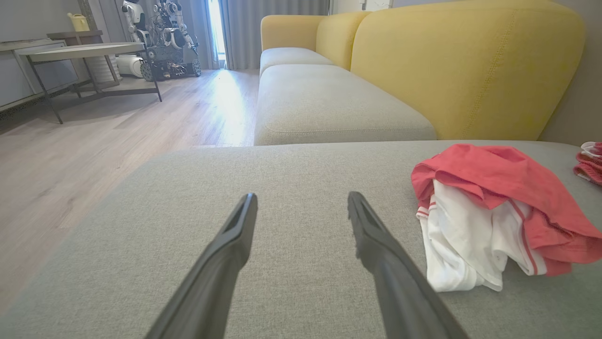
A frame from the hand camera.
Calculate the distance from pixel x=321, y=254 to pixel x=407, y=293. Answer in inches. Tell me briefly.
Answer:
Straight line: 7.7 inches.
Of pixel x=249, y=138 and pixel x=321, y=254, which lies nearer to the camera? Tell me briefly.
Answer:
The nearer one is pixel x=321, y=254.
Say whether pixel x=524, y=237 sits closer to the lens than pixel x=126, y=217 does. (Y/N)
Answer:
Y.
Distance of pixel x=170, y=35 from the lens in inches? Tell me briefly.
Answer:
Depth: 108.9 inches.
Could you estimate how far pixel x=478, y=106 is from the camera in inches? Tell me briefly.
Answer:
25.1 inches from the camera.
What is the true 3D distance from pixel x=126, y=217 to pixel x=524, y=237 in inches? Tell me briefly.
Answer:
The distance is about 18.2 inches.
